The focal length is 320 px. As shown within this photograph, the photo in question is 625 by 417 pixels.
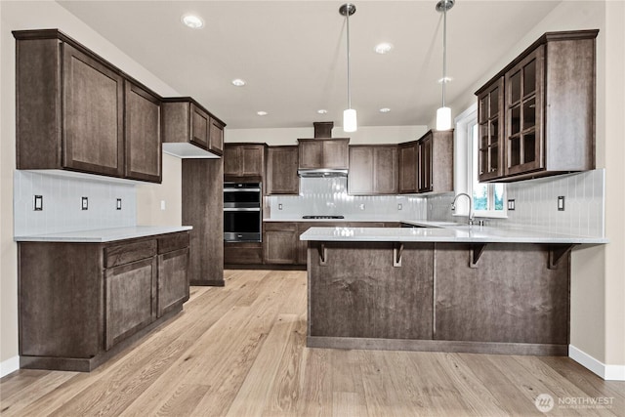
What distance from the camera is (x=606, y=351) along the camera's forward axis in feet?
6.67

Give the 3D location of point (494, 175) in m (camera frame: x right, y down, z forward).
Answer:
(1.52, -0.28, 2.71)

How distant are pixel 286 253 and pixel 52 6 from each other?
4195 mm

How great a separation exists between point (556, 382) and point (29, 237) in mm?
3491

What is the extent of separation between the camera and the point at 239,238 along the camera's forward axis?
18.3 ft

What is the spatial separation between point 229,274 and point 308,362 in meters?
3.25

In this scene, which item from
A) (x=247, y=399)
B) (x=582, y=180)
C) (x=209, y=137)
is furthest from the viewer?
(x=209, y=137)

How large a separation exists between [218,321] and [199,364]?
85 centimetres

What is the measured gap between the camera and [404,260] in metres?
2.51

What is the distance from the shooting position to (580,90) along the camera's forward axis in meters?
2.10

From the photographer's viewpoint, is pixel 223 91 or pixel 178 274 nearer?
pixel 178 274

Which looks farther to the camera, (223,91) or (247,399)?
(223,91)

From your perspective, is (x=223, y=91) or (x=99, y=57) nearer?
(x=99, y=57)

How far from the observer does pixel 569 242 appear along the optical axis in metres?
2.06

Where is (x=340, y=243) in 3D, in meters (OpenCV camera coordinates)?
(0.22, 0.28, 2.54)

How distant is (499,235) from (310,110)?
355 centimetres

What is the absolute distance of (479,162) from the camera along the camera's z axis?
120 inches

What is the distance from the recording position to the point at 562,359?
2.31 meters

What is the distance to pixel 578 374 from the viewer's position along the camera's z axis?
6.91 ft

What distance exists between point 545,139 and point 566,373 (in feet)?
5.06

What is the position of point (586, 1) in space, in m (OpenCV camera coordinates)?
(1.83, -1.38, 2.16)

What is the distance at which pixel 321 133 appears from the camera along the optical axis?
18.9ft

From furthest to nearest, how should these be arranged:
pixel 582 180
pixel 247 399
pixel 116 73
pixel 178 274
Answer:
pixel 178 274 → pixel 116 73 → pixel 582 180 → pixel 247 399
